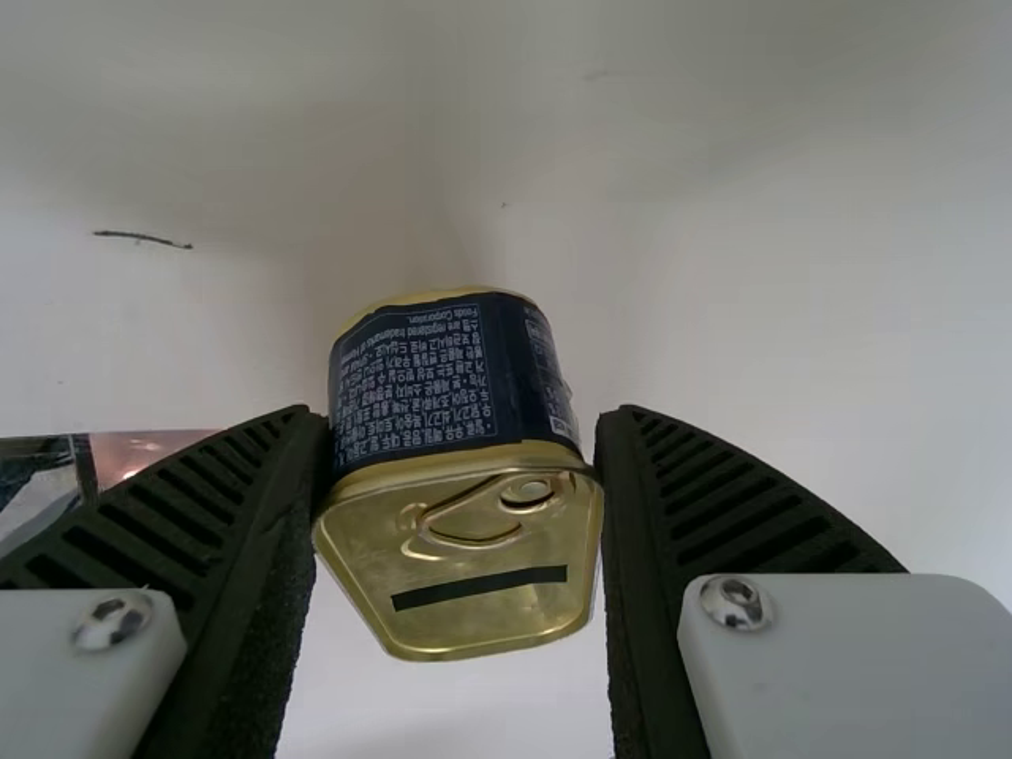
the gold tin located at <457, 552> grip opening:
48 mm.
measured depth of the gold tin located at <457, 552>:
122 mm.
the gold tin located at <457, 552> max extent:
83 mm.
